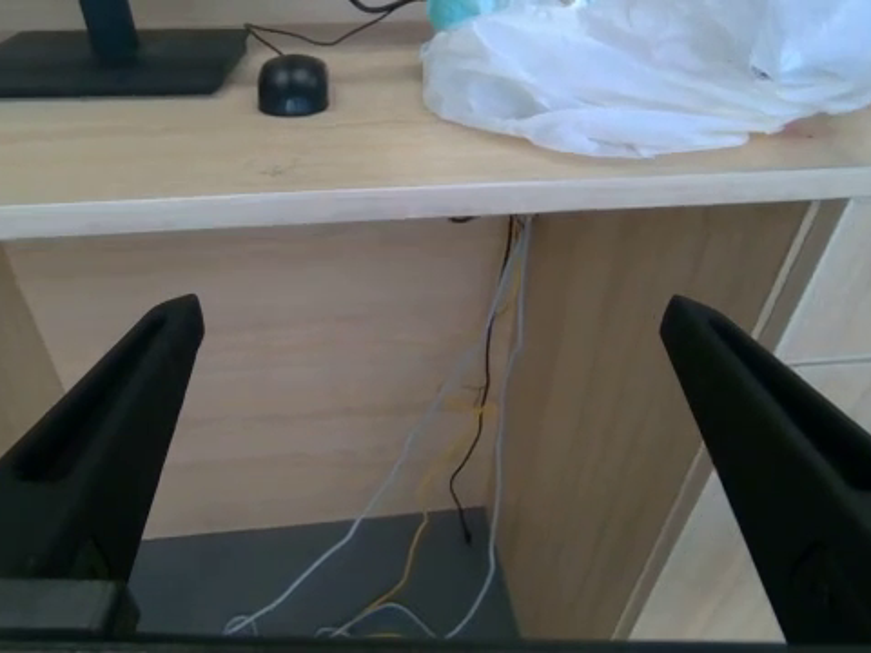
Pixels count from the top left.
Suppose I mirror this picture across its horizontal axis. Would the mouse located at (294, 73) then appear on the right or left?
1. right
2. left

2. left

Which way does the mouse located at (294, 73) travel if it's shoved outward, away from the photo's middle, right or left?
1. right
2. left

2. left

